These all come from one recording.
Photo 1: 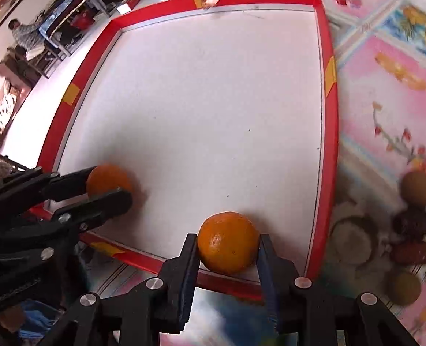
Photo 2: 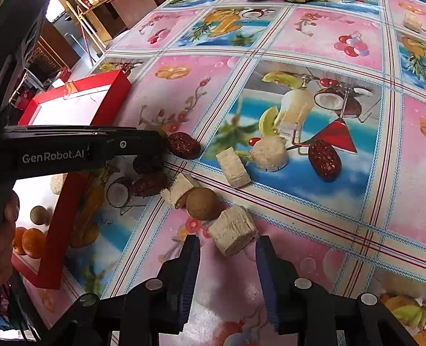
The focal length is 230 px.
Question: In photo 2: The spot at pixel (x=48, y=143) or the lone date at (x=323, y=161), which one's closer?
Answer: The spot at pixel (x=48, y=143)

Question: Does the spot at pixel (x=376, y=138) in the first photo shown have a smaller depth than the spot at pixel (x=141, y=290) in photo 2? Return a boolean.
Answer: False

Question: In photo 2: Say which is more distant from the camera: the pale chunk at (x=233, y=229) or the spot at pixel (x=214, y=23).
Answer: The spot at pixel (x=214, y=23)

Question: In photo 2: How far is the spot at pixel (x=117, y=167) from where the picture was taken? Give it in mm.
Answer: 206 millimetres

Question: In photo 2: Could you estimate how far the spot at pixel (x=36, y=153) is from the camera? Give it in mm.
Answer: 76 millimetres

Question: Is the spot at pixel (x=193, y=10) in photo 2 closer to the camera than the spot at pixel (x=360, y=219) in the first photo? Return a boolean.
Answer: False

